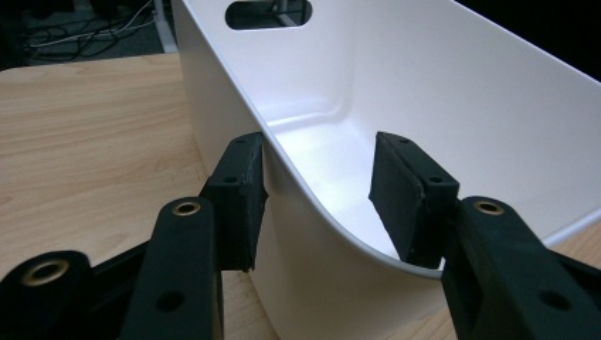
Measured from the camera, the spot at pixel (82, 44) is 145 cm away.
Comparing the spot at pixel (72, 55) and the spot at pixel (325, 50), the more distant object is the spot at pixel (72, 55).
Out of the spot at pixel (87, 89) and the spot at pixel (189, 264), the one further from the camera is the spot at pixel (87, 89).
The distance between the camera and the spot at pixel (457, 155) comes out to 25 cm.
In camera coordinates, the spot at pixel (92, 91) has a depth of 31 cm.
